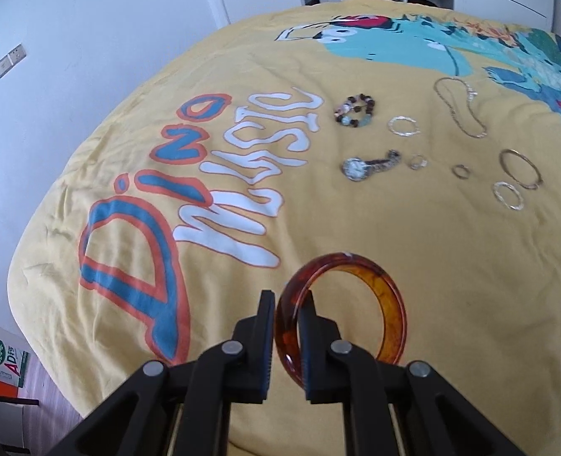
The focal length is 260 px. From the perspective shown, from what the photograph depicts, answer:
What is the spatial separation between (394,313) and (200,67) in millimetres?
638

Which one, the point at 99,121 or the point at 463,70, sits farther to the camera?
the point at 99,121

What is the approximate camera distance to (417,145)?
25.0cm

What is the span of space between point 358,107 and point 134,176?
0.316m

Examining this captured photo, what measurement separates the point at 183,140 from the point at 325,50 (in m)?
0.345

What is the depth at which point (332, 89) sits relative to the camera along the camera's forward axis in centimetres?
33.9

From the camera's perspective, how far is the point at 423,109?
282mm

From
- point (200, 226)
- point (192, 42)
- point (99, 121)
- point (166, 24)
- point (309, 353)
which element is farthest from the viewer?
point (192, 42)

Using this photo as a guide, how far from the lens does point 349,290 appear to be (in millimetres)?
175

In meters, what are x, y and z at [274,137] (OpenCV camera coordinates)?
(-0.008, -0.106, 0.289)

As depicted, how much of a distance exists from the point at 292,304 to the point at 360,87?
1.154ft

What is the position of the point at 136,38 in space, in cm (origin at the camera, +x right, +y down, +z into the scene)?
(-90.4, -117.9, 109.0)

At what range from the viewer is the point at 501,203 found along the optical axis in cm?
18.7

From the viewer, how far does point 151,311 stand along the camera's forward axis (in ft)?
0.627

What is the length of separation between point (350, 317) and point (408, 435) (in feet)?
0.391

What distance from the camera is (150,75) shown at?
1.309 meters

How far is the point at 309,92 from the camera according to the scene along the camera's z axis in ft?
1.113

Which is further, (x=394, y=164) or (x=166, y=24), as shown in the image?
(x=166, y=24)

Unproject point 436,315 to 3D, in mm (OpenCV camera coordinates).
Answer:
(110, 62, 150)

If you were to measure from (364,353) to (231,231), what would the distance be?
16.8 cm

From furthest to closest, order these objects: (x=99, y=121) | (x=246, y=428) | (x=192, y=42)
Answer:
(x=192, y=42), (x=99, y=121), (x=246, y=428)

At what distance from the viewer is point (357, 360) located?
69 millimetres

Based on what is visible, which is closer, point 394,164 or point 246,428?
point 246,428
